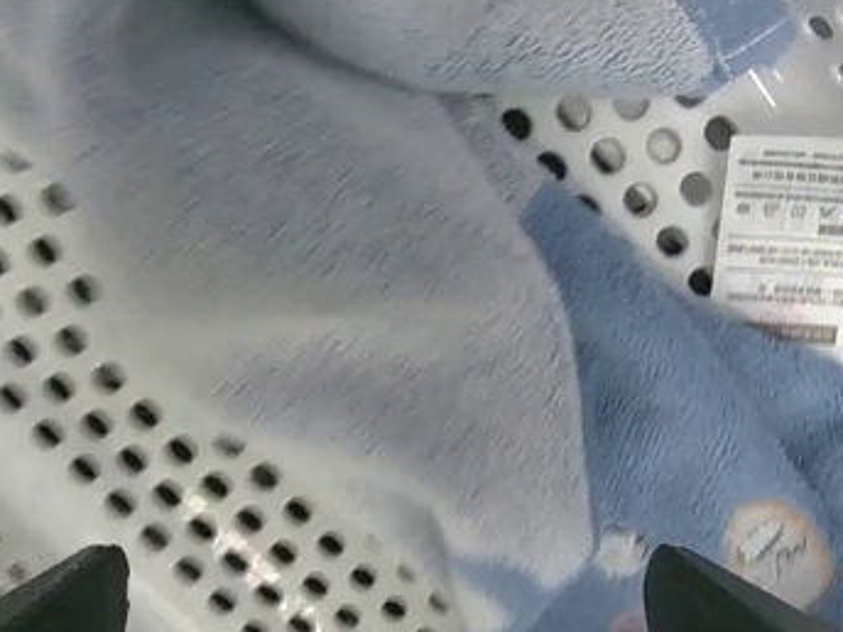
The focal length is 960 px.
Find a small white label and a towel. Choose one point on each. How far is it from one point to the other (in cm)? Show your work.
Small white label: at (802, 197), depth ≈ 19.7 cm
Towel: at (246, 42), depth ≈ 15.8 cm
Difference in the image plane ≈ 11.0 cm
Depth difference = 19.7 - 15.8 = 3.9 cm
Distance = sqrt(difference in the image plane^2 + depth difference^2) = sqrt(11.0^2 + 3.9^2) = 11.7 cm
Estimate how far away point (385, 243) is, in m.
0.165
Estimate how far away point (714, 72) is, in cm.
19.0
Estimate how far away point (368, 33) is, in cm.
16.5
